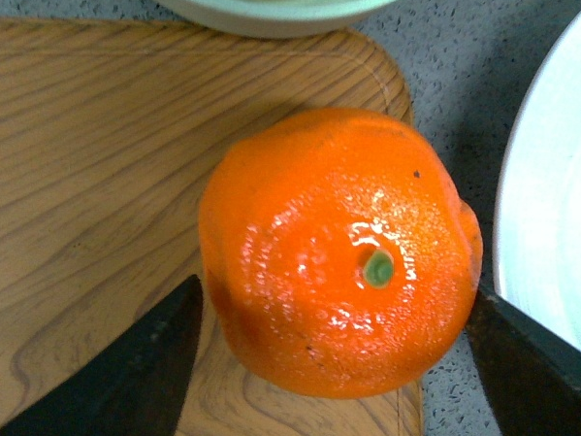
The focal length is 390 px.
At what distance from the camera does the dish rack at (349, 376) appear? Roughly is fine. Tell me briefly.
I don't see the dish rack anywhere in the frame.

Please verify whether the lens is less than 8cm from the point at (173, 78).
No

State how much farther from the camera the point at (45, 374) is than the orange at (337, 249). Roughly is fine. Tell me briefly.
With the orange at (337, 249) set to zero depth, the point at (45, 374) sits at 4cm.

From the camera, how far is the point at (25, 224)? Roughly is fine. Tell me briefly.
In this image, the depth of the point at (25, 224) is roughly 12cm.

